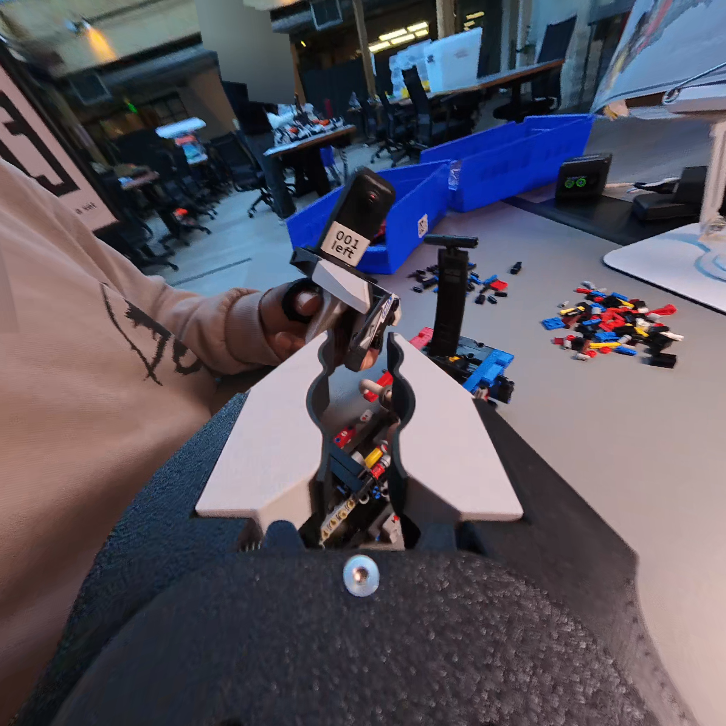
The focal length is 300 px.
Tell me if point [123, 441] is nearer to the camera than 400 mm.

yes

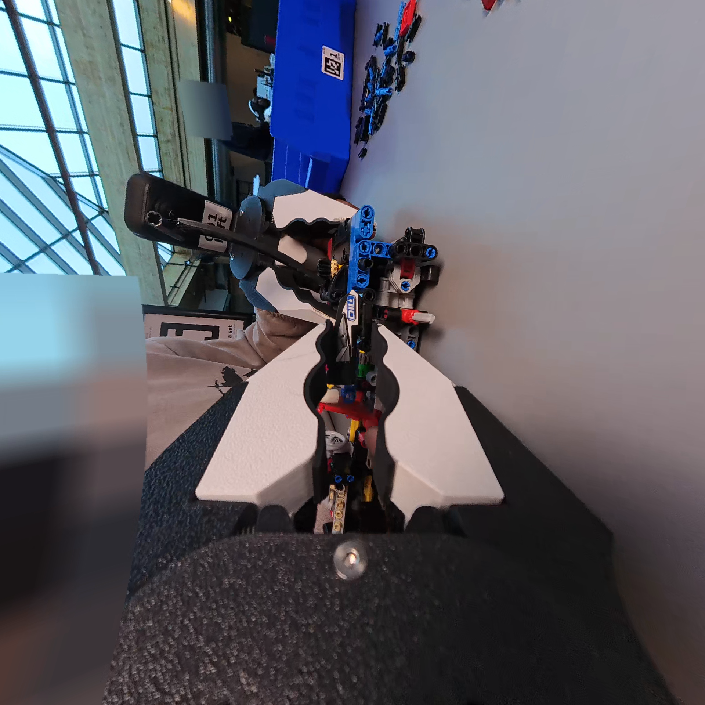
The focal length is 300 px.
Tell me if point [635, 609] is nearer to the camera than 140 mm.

yes

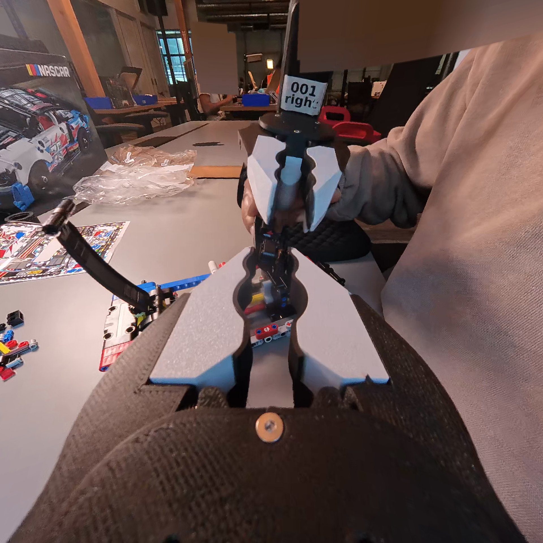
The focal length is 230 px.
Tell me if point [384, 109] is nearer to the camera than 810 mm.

no

